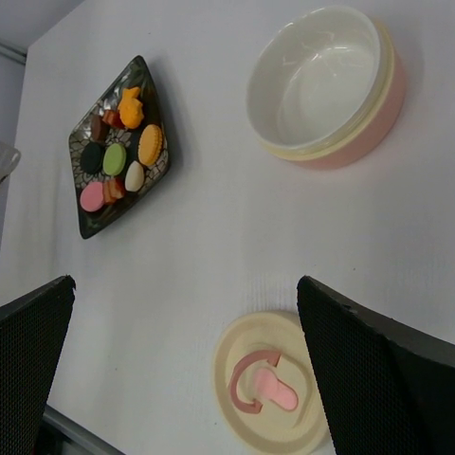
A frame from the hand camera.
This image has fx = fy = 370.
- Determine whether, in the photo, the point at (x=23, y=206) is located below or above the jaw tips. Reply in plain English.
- The point at (x=23, y=206) appears above the jaw tips in the photo.
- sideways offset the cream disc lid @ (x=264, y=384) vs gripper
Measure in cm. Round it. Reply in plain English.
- Something like 6 cm right.
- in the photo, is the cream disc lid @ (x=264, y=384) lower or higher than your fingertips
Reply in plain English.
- In the photo, the cream disc lid @ (x=264, y=384) appears lower than the fingertips.
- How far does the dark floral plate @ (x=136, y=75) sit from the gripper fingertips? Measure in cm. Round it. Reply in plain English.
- It's 40 cm.
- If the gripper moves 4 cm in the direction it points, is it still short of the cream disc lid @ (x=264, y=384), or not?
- nope
